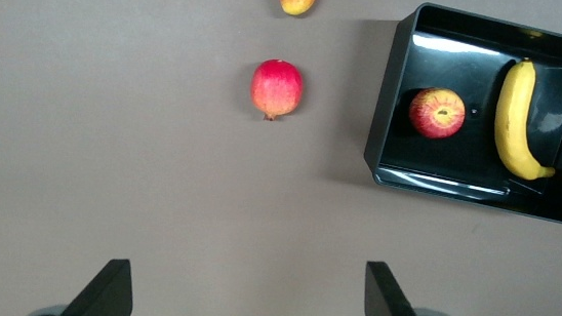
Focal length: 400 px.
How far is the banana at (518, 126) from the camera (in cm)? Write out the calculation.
Physical span ~ 16.7 cm
Opposite edges: (508, 72), (529, 179)
Span in the image = sqrt((529 - 508)**2 + (179 - 72)**2) = 109 px
Depth = focal length * physical span / span in the image = 400 * 16.7 / 109 = 61.3 cm
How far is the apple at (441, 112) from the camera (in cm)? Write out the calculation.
Physical span ~ 7.5 cm
Opposite edges: (409, 112), (465, 112)
Span in the image = 465 - 409 = 56 px
Depth = focal length * physical span / span in the image = 400 * 7.5 / 56 = 53.6 cm
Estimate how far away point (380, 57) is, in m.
0.607
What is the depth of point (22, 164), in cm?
63.3
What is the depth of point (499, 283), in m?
0.669
